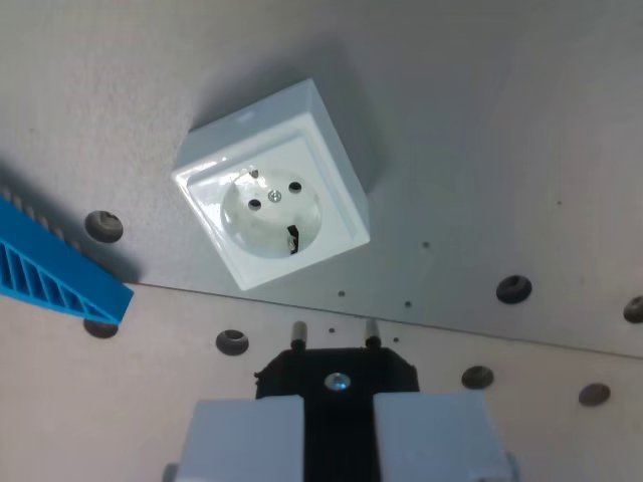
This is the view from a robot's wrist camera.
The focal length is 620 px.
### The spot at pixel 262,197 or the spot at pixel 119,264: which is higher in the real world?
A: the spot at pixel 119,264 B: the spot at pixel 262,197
B

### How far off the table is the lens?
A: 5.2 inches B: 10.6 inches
B

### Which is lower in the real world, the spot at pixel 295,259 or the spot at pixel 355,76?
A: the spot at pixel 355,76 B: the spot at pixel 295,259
A

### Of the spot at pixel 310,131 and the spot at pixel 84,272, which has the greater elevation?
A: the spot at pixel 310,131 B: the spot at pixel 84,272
A

